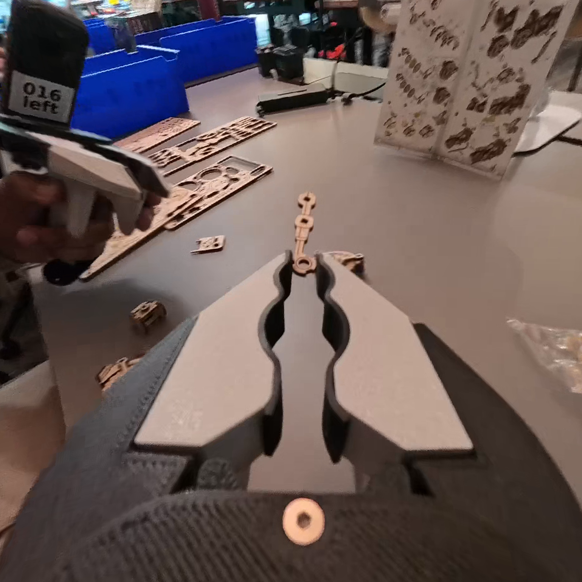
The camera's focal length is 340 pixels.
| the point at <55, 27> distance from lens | 25.0 centimeters |
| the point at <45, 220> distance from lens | 27.2 centimeters |
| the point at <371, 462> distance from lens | 7.0 centimeters |
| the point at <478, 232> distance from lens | 30.8 centimeters |
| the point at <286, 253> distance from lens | 13.6 centimeters |
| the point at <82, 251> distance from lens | 28.7 centimeters |
